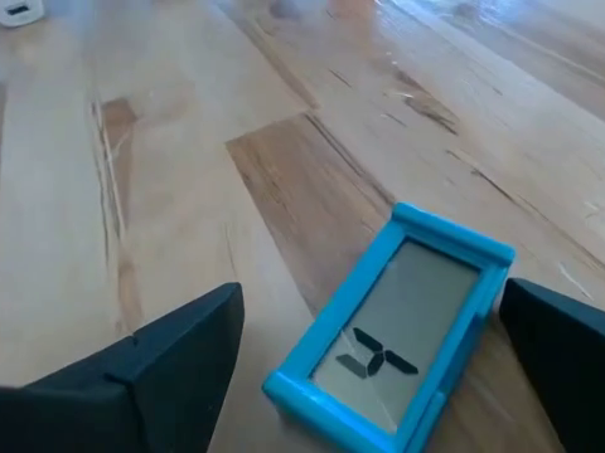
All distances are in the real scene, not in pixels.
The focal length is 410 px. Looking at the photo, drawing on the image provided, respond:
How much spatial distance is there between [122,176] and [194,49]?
0.081 metres

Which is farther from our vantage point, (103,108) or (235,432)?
(103,108)

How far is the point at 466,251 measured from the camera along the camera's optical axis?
0.098 m

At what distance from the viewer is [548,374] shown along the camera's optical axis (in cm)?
8.3

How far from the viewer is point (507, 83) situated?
145 mm

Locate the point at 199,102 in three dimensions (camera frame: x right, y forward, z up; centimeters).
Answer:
(-4.1, 17.0, 5.0)

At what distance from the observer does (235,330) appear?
10.0cm

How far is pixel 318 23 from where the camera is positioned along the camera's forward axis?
193mm

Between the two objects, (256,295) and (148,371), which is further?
(256,295)

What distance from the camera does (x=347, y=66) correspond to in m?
0.169

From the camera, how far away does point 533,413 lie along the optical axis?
83mm

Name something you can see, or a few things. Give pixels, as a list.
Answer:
- timer (390, 329)

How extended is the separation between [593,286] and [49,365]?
0.459 feet

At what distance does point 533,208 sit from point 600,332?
0.051m

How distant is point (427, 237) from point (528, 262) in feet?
0.093

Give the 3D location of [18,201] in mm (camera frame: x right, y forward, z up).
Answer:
(-98, 152, 9)

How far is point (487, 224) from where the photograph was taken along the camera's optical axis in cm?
11.1

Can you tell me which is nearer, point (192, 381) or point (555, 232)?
point (192, 381)
